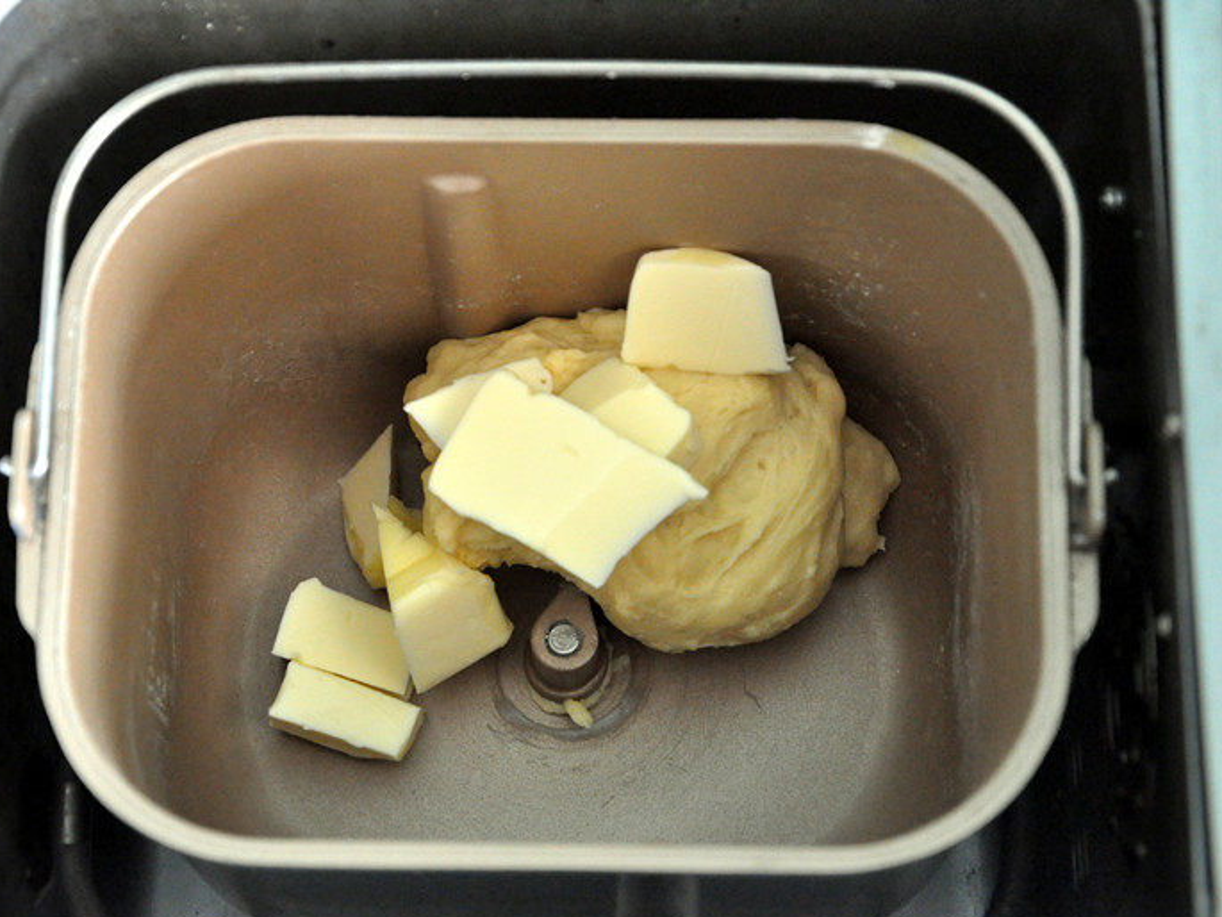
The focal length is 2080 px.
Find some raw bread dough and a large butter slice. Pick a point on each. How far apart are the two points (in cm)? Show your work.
Raw bread dough: at (744, 468), depth ≈ 44.1 cm
Large butter slice: at (557, 480), depth ≈ 42.1 cm
Gap across the image ≈ 4.0 cm
Depth gap = 44.1 - 42.1 = 2.0 cm
Straight-line distance = sqrt(gap across the image^2 + depth gap^2) = sqrt(4.0^2 + 2.0^2) = 4.5 cm
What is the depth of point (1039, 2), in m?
0.427
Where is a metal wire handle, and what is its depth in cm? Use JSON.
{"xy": [589, 68], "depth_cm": 40.5}
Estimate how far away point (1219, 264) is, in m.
0.391
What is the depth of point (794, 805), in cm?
45.1
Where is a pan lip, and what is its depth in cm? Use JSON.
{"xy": [566, 851], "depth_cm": 37.4}
